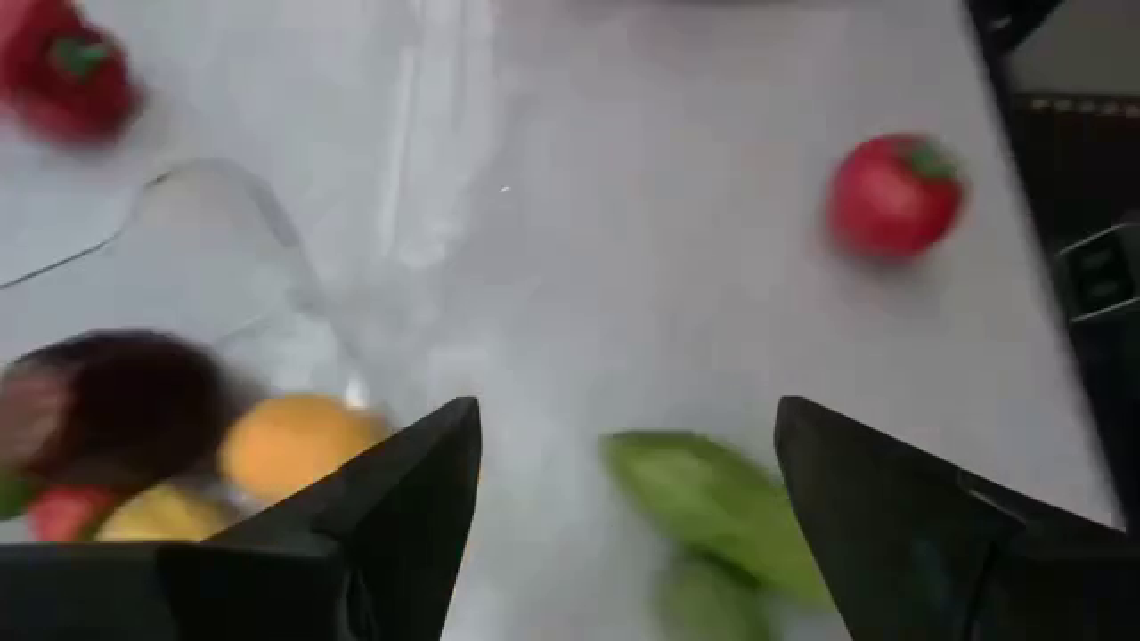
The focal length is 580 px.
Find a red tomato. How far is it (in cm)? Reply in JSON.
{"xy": [896, 186], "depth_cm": 30.9}
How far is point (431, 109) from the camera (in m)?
0.371
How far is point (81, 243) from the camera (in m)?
0.320
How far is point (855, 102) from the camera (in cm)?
39.8
